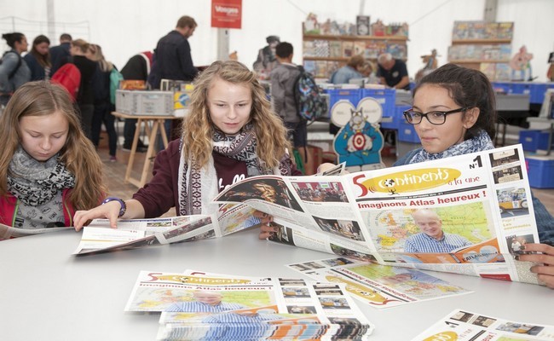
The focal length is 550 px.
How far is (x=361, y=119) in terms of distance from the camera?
450 cm

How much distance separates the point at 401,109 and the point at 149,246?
5036 millimetres

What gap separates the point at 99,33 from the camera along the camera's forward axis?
8.29 m

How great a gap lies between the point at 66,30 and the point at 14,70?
2553 millimetres

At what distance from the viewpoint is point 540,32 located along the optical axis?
10.3 meters

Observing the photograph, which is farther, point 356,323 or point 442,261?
point 442,261

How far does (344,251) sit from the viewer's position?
1.17m

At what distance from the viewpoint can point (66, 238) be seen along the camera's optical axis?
4.25 ft

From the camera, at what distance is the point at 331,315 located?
826 mm

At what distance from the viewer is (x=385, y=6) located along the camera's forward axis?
10.2 meters

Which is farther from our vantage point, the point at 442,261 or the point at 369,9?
the point at 369,9

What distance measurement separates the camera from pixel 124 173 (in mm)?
5719

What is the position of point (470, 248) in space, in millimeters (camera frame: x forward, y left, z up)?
(1021, -358, -144)

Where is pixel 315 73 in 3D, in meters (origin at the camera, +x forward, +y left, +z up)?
(9.52, -0.67, 1.67)

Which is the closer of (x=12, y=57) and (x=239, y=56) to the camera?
(x=12, y=57)

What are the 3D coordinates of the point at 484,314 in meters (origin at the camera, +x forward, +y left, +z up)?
(0.89, -0.34, -0.23)

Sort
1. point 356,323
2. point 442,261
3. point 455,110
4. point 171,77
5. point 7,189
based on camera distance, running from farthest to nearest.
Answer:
point 171,77 → point 7,189 → point 455,110 → point 442,261 → point 356,323

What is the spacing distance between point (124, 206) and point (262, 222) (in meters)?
0.36

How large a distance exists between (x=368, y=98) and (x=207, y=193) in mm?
3105

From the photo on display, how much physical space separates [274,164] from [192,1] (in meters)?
7.58

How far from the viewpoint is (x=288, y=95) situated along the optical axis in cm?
510

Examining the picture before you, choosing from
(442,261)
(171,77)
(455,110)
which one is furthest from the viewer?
(171,77)

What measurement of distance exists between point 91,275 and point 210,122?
75 cm
